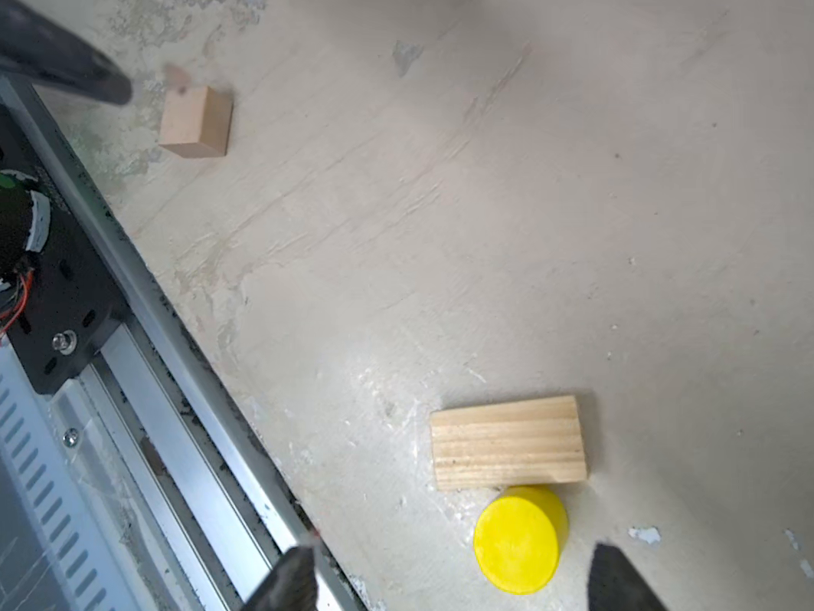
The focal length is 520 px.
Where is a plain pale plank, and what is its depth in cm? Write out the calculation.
Position in the image: (498, 445)
Edges: (433, 455), (581, 437)
Apparent span = sqrt((581 - 433)**2 + (455 - 437)**2) = 149 px
True span ~ 5.9 cm
Distance = focal length * true span / apparent span = 520 * 5.9 / 149 = 20.6 cm
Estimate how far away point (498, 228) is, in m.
0.230
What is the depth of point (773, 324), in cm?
19.1
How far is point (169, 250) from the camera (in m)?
0.290
